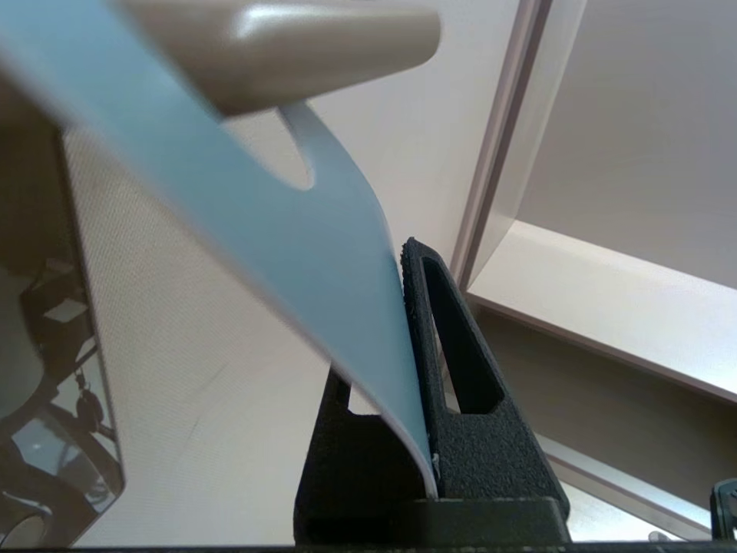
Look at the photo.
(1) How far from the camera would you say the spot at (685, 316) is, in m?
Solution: 1.171 m
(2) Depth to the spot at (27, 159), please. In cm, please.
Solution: 13.2 cm
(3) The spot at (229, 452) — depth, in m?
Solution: 0.314 m
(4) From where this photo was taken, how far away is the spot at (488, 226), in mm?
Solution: 1048 mm
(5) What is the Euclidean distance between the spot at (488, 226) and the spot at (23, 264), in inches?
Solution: 38.4 in
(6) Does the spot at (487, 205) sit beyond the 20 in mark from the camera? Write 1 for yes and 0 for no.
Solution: 1
